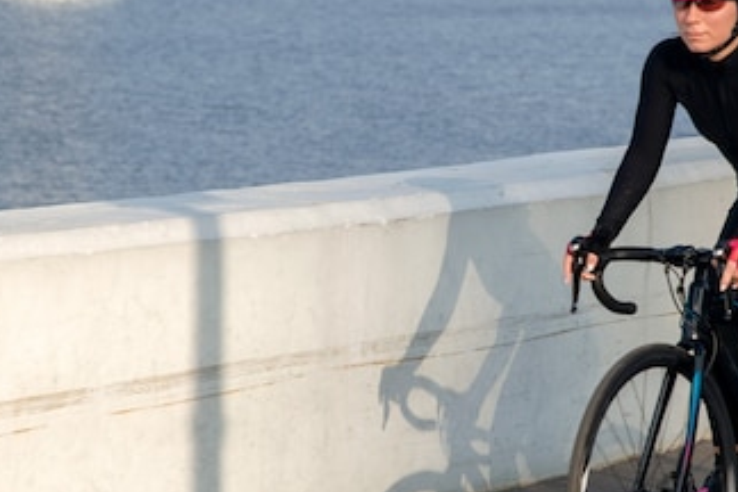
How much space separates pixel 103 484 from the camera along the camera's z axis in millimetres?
5813

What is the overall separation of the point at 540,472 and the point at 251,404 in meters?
1.28

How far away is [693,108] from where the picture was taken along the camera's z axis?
17.9 ft

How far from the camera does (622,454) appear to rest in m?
5.52

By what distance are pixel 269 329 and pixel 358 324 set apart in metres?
0.33

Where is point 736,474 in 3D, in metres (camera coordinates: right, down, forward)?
(0.93, 0.58, 5.33)

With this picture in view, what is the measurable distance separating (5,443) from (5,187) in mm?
34422

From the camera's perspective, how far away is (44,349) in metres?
5.64

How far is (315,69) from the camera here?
70.4 m

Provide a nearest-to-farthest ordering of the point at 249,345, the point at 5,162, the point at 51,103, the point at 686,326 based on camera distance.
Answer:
1. the point at 686,326
2. the point at 249,345
3. the point at 5,162
4. the point at 51,103

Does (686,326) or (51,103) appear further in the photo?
(51,103)

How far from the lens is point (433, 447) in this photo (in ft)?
21.8

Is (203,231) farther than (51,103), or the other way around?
(51,103)

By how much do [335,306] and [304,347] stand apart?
155 mm

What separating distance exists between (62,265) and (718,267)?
1770mm

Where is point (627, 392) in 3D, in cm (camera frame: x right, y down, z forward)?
(62, 35, 510)

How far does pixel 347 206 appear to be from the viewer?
6394 mm

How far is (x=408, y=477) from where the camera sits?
6.59 metres

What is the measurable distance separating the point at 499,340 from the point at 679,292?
160 cm

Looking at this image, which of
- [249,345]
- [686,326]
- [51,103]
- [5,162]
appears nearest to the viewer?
[686,326]

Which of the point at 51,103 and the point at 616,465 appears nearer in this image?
the point at 616,465

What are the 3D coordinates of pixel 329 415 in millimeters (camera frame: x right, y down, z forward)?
(-118, 503, 6317)

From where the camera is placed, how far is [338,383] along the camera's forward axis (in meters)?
6.33
